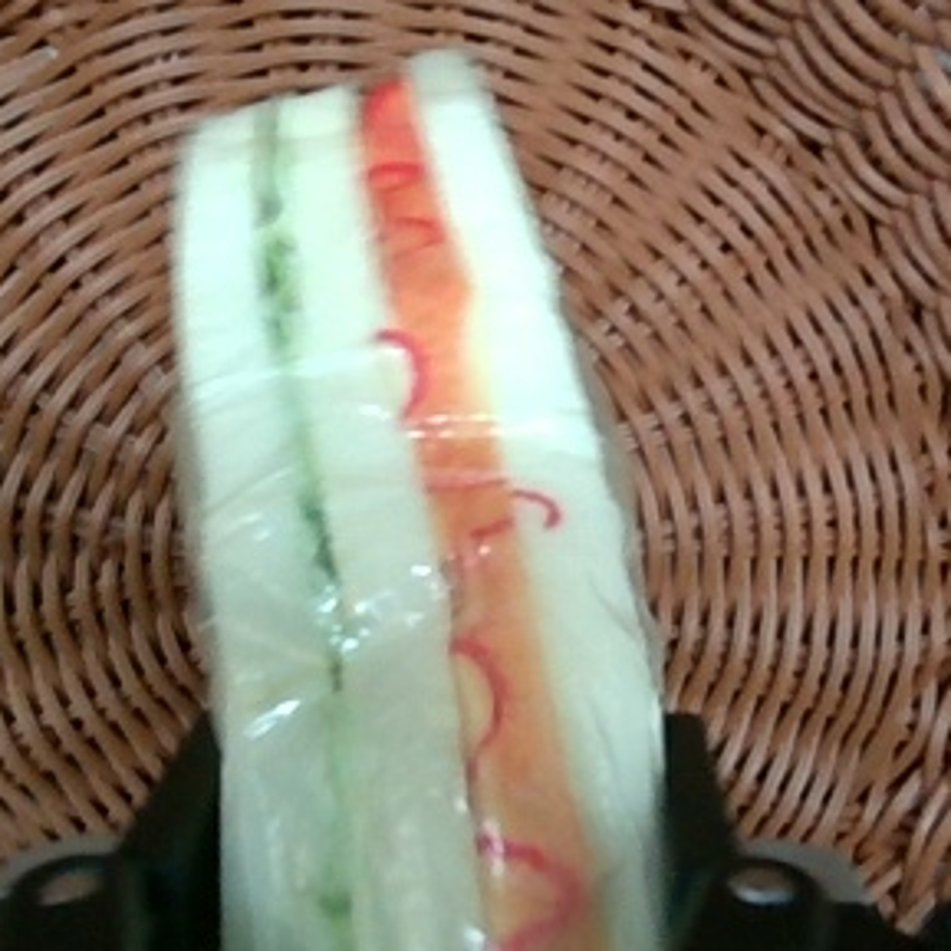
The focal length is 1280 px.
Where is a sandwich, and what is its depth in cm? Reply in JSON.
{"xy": [426, 643], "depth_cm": 13.9}
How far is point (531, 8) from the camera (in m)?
0.22
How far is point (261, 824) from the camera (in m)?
0.13
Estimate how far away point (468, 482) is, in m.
0.15
